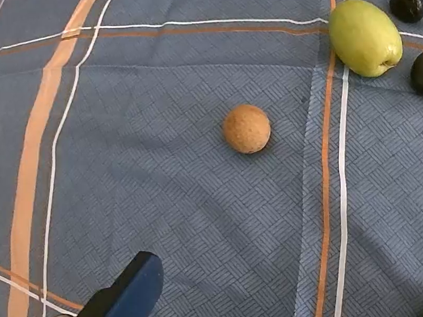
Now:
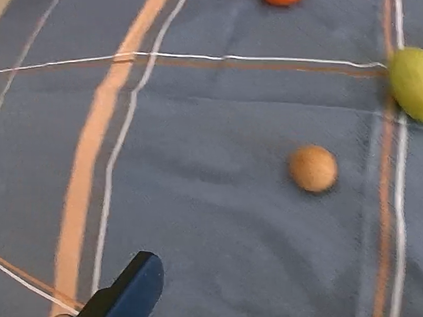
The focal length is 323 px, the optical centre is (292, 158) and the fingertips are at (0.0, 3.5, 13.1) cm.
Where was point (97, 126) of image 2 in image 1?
[45, 104]
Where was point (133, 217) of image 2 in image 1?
[76, 192]
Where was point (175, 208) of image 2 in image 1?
[114, 179]
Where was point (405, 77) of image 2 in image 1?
[345, 30]
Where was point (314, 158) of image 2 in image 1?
[246, 117]
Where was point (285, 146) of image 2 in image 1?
[220, 108]
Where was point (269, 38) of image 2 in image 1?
[209, 1]
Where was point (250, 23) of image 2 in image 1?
out of view
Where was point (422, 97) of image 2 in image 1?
[363, 50]
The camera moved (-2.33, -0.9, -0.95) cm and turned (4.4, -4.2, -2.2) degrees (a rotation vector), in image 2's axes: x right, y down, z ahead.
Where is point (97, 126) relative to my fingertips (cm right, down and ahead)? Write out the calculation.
Match in image 1: (45, 104)
Lens distortion: too large to triangulate
Estimated depth ≈ 22.5 cm
Right of the camera ≈ -15.7 cm
Down from the camera ≈ -2.6 cm
From the fingertips = (right, down, depth) - fingertips = (-15.7, -2.6, 22.5) - (0.0, 3.5, 13.1) = (-15.7, -6.1, 9.4) cm
Between the fingers? no
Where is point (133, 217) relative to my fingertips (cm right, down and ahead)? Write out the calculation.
Match in image 1: (76, 192)
Lens distortion: too large to triangulate
Estimated depth ≈ 19.5 cm
Right of the camera ≈ -10.7 cm
Down from the camera ≈ 3.9 cm
From the fingertips = (right, down, depth) - fingertips = (-10.7, 3.9, 19.5) - (0.0, 3.5, 13.1) = (-10.7, 0.4, 6.4) cm
Between the fingers? no
